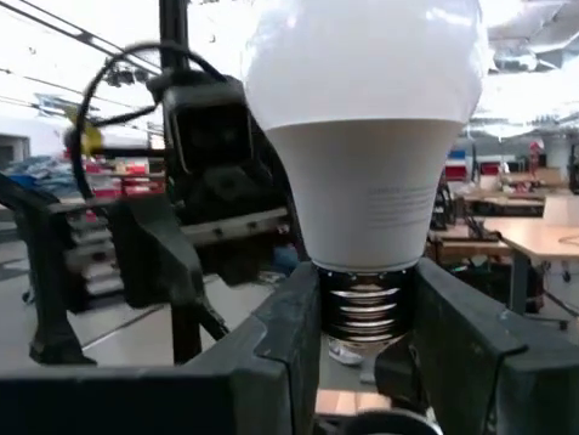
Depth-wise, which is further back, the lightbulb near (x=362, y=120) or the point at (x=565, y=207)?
the point at (x=565, y=207)

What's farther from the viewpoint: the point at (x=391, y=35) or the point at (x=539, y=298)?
the point at (x=539, y=298)

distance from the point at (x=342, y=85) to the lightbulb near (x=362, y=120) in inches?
0.3in

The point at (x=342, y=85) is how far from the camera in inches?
3.1in

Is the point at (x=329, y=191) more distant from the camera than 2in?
yes

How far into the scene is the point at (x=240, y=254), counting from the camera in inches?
9.2in

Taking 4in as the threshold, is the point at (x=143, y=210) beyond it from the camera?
yes

